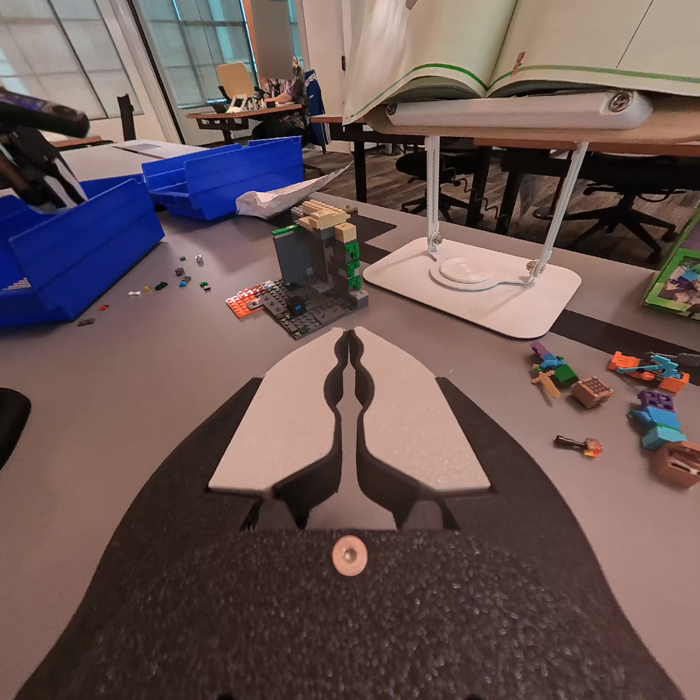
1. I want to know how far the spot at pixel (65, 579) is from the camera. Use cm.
16.4
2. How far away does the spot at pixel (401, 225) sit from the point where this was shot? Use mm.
520
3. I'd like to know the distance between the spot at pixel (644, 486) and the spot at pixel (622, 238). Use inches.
96.9
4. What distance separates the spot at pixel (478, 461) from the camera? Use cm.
6.9
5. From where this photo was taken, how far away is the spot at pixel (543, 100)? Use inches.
8.3
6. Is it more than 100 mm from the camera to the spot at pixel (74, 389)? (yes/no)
yes
